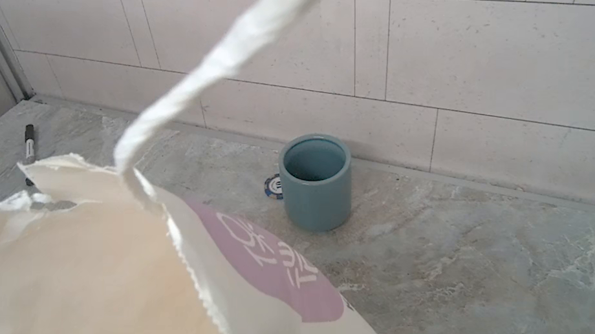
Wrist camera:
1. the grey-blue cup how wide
71 mm
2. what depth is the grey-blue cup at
488 mm
